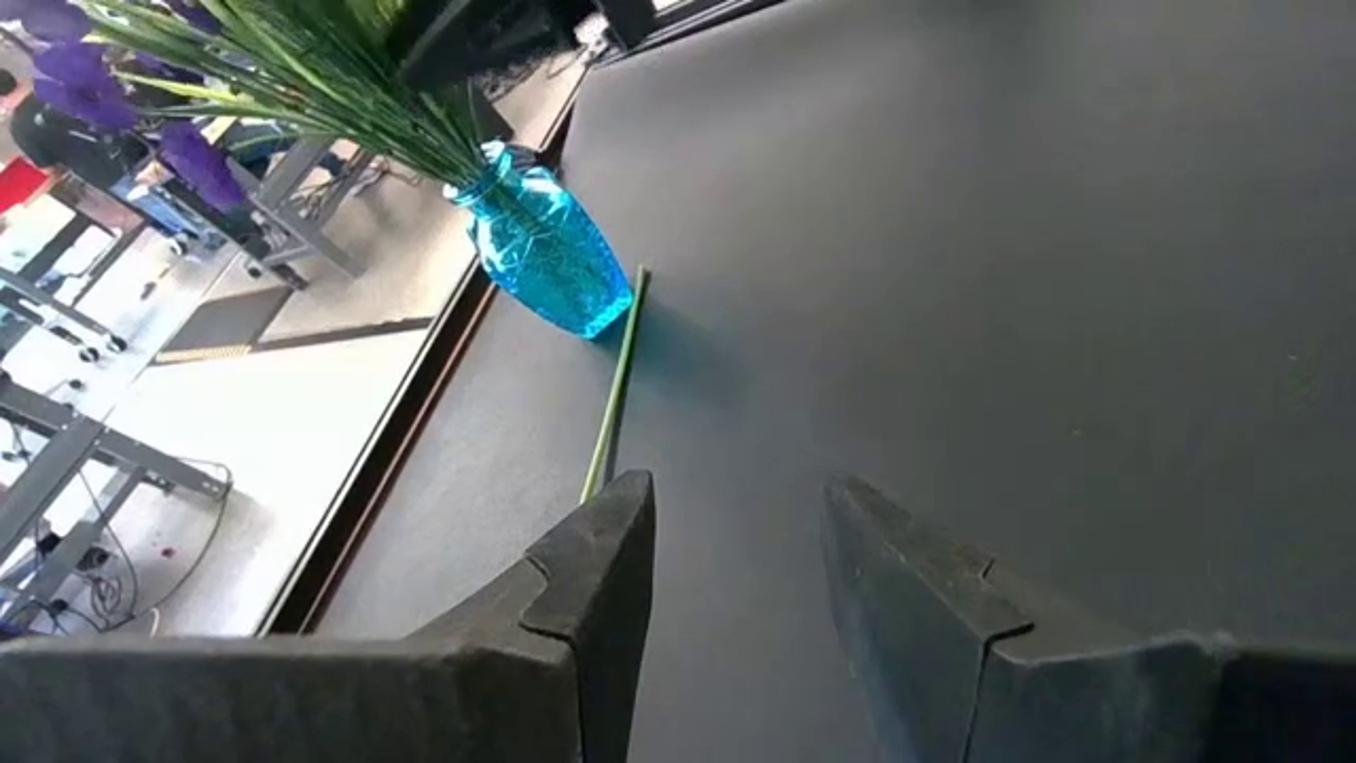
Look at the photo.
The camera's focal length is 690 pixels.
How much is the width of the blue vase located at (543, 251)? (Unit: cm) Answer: Maybe 6.8 centimeters.
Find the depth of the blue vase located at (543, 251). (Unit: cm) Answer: 40.2 centimeters or so.
